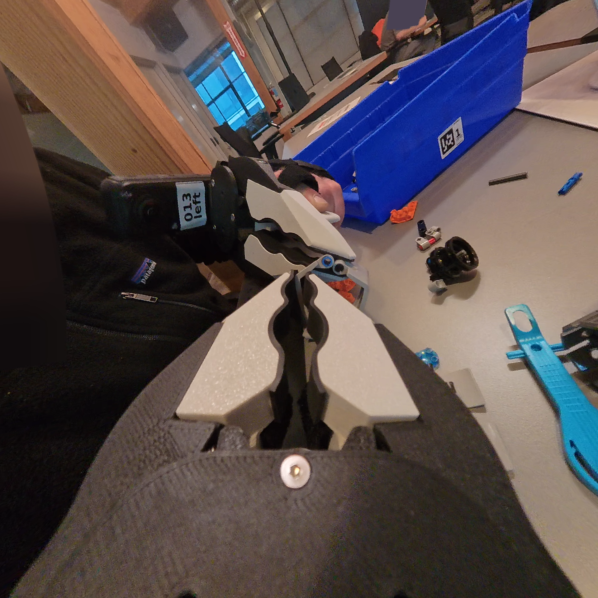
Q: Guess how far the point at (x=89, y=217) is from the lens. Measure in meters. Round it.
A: 0.26 meters
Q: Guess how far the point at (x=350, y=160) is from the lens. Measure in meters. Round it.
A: 0.47 meters
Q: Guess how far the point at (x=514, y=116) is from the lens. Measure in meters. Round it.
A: 0.34 meters
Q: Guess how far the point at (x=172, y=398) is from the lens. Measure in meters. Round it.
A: 0.07 meters
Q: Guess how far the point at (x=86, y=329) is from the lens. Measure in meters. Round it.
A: 0.22 meters
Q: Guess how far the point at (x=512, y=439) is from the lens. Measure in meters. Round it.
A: 0.13 meters
